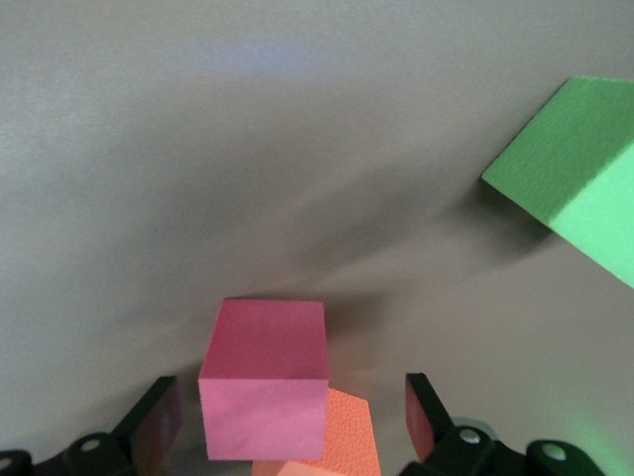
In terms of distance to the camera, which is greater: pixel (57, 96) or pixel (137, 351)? Pixel (137, 351)
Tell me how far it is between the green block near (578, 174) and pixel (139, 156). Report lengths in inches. 7.3 in
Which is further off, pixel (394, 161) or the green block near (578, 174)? Pixel (394, 161)
